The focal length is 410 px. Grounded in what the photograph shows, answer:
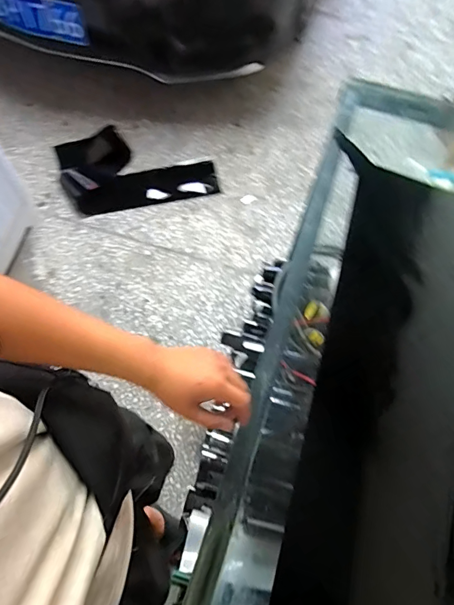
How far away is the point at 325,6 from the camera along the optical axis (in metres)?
1.98

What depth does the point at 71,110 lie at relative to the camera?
1.76 metres

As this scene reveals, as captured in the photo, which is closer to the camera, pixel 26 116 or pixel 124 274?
pixel 124 274

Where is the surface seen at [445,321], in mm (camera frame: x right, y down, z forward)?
(870, 77, 1627)

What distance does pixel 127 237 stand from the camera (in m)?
1.60

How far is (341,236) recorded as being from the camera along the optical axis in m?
0.64

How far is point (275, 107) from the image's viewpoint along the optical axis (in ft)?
5.87

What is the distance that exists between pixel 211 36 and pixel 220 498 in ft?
5.13

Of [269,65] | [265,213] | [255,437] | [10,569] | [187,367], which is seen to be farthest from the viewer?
[269,65]

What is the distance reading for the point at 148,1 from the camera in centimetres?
134.4

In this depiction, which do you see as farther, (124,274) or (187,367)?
(124,274)

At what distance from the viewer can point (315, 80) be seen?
71.91 inches

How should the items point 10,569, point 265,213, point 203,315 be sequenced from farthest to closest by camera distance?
point 265,213
point 203,315
point 10,569

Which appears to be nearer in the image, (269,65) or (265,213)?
(265,213)

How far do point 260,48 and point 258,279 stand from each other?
0.97 meters

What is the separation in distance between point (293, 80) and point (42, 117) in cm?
111.3

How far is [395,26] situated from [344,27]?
0.861 ft

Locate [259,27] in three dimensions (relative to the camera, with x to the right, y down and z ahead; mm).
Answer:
(120, -1023, 1516)

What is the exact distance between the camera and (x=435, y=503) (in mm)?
1384

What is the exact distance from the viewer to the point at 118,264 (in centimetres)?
155.1

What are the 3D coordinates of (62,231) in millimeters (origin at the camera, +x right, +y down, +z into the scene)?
(-636, -274, 1583)

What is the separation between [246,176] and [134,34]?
2.113 ft

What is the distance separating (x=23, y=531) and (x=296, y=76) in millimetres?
1980
